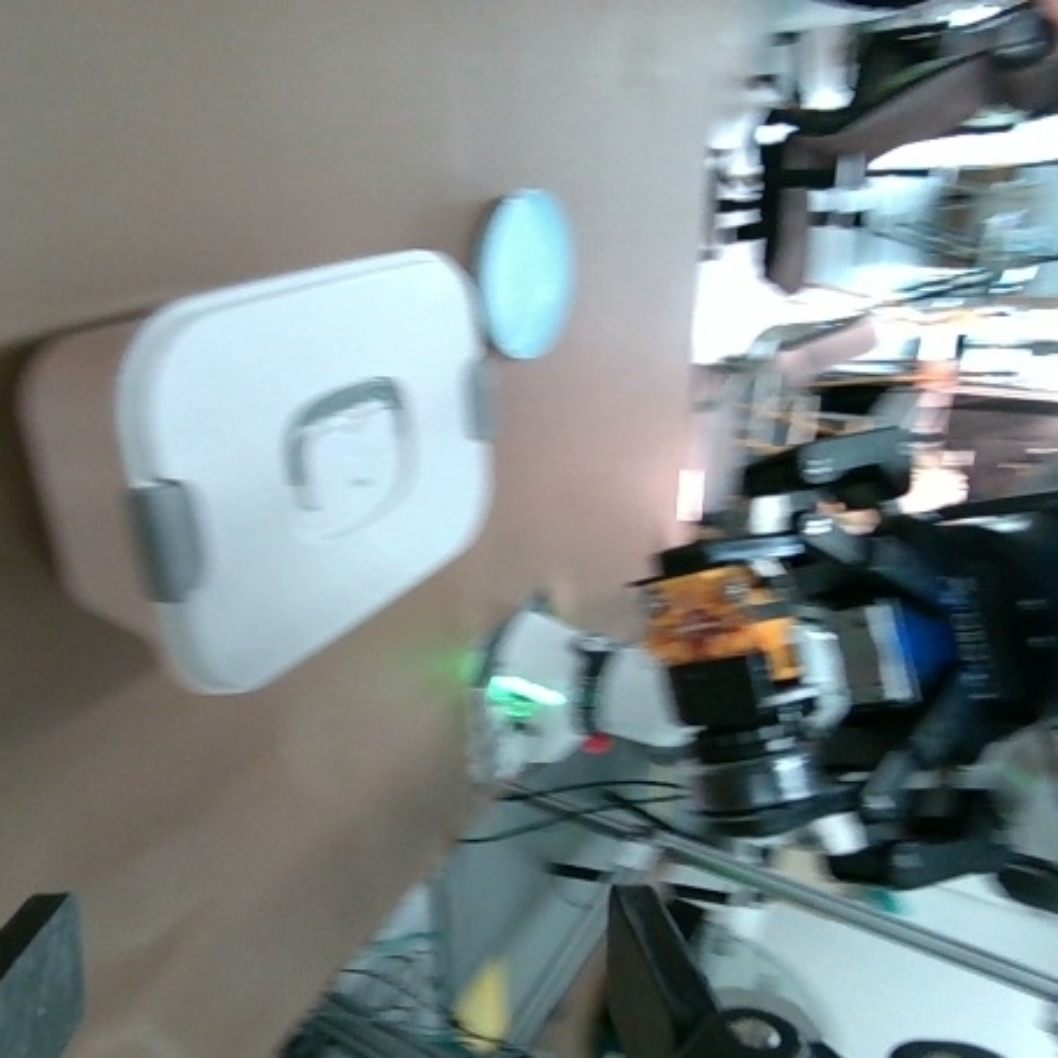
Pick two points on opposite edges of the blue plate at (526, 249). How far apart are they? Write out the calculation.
Real size ≈ 17.8 cm
Opposite edges: (524, 191), (524, 356)
Size in pixels = 356 - 191 = 165 px
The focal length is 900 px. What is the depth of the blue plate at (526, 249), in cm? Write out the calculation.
Distance = focal length × real size / size in pixels = 900 × 17.8 / 165 = 97.1 cm
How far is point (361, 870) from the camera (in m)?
1.01
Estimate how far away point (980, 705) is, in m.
0.28
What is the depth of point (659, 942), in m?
0.13
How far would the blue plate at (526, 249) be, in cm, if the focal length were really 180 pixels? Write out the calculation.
Distance = focal length × real size / size in pixels = 180 × 17.8 / 165 = 19.4 cm
